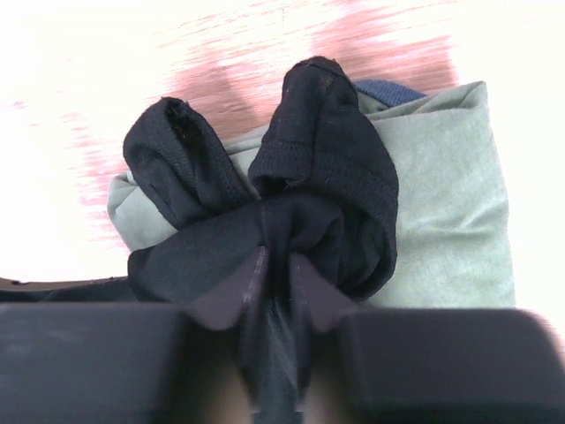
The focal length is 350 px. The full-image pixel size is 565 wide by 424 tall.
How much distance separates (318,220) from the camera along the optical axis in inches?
5.21

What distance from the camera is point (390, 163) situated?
0.13 m

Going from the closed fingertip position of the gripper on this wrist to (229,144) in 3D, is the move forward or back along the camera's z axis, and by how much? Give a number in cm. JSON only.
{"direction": "forward", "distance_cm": 3.1}

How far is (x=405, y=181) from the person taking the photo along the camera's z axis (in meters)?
0.14

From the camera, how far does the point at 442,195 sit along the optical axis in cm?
13.9

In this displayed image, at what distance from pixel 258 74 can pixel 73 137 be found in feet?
0.51

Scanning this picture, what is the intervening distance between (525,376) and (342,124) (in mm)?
113

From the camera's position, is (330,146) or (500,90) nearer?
(330,146)

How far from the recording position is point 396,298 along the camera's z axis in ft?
0.55

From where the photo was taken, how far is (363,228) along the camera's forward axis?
0.454ft

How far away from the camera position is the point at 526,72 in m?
0.15

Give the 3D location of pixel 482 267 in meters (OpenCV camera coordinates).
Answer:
(0.087, 0.024, 0.150)

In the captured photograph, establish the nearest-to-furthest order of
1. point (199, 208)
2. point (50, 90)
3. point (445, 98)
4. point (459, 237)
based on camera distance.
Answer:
point (445, 98) → point (459, 237) → point (199, 208) → point (50, 90)

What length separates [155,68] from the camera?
0.21 meters

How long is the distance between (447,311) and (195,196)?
0.16m

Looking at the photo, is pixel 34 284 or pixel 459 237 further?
pixel 34 284

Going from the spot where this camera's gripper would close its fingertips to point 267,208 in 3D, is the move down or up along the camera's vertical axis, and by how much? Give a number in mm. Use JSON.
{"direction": "up", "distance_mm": 19}

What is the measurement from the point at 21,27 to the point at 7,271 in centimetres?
25.9

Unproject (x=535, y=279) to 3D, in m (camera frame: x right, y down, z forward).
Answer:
(0.134, 0.036, 0.182)

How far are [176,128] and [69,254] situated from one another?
0.22 metres

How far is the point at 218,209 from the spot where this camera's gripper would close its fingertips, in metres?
0.04

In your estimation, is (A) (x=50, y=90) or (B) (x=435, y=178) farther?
(A) (x=50, y=90)

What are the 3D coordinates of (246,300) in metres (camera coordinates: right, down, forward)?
(-0.009, 0.022, 0.084)

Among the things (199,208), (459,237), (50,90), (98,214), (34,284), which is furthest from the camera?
(98,214)

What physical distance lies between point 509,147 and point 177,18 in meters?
0.18

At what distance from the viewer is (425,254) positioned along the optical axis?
6.16 inches

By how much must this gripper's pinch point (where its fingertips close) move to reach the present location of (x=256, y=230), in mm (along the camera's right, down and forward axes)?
(-9, -10, 1)
